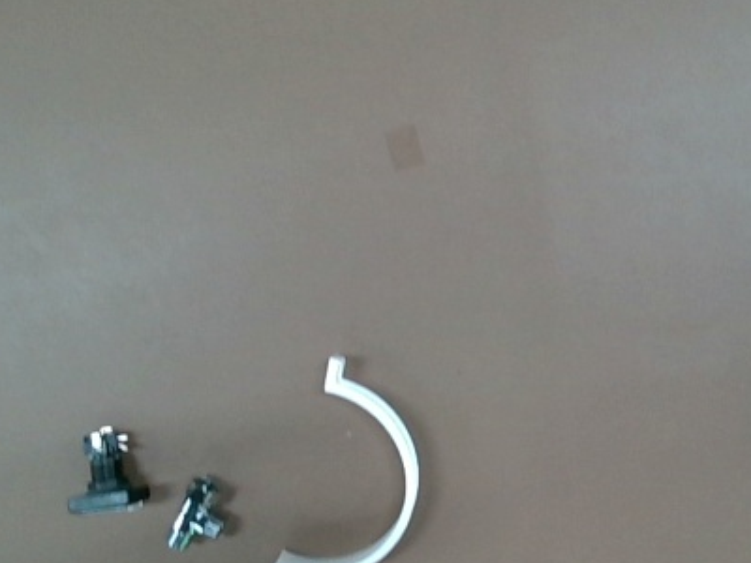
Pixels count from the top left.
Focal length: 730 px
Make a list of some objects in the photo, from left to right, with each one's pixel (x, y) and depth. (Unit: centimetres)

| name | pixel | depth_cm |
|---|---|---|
| black metal connector | [109, 488] | 56.8 |
| black metal connector | [194, 520] | 57.5 |

